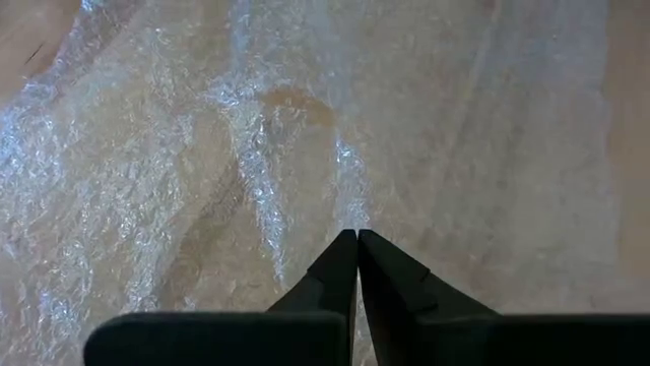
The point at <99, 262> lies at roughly 143 millimetres from the camera.
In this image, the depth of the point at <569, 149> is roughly 181 millimetres.
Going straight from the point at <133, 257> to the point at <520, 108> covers 215 millimetres.
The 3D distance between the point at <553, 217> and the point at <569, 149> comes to 42 millimetres.
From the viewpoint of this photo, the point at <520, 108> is 186 millimetres away.
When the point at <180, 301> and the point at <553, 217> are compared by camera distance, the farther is the point at <553, 217>.
